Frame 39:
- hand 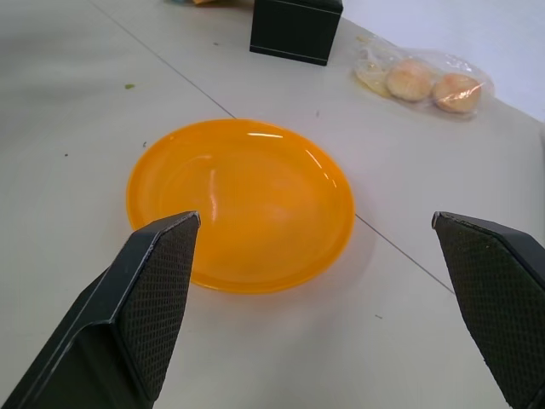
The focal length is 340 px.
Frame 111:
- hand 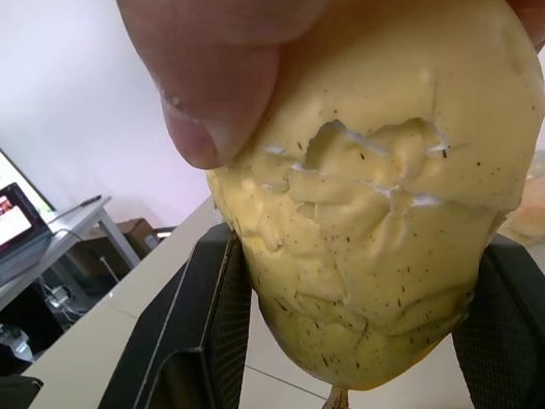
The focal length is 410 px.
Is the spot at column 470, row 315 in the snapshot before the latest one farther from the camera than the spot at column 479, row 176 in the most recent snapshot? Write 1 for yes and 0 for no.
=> 1
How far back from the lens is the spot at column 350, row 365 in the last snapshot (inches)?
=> ~3.0 inches
